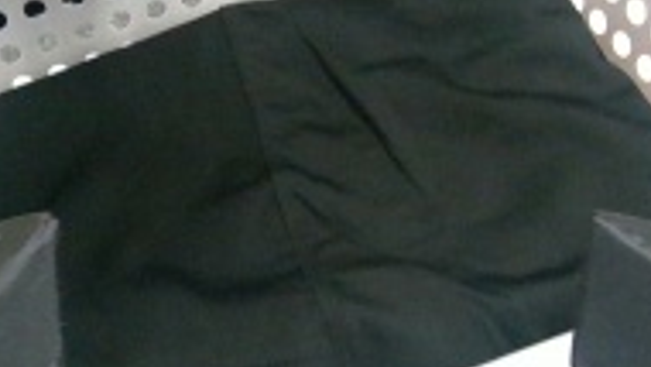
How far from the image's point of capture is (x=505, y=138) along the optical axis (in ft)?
0.866

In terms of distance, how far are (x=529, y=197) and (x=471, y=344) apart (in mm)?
60

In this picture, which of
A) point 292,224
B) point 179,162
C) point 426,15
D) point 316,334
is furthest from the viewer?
point 426,15

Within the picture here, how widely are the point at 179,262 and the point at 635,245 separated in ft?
0.571

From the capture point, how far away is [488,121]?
0.267m

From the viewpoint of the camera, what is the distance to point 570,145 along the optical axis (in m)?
0.261

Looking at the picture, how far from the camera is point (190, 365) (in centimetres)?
21.4

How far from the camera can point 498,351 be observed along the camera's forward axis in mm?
217

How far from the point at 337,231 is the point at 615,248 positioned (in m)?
0.156

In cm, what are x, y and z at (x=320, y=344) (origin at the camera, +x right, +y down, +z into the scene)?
(-0.2, 4.7, 21.5)

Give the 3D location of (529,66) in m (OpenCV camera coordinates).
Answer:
(0.073, -0.042, 0.280)

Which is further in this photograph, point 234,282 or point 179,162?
point 179,162

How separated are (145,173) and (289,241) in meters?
0.063

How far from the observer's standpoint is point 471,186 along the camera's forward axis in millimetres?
256

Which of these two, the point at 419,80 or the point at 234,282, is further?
the point at 419,80

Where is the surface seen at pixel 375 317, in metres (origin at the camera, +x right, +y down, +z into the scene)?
(0.014, 0.039, 0.217)

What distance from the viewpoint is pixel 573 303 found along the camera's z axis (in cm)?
22.4

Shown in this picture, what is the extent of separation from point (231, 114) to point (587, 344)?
0.646 feet

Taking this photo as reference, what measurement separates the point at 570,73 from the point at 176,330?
16.9 centimetres

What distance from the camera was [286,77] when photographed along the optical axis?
28.3cm

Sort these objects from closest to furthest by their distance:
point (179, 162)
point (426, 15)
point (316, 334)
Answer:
point (316, 334), point (179, 162), point (426, 15)

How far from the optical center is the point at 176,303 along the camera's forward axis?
22.7 cm

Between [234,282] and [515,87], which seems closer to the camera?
[234,282]
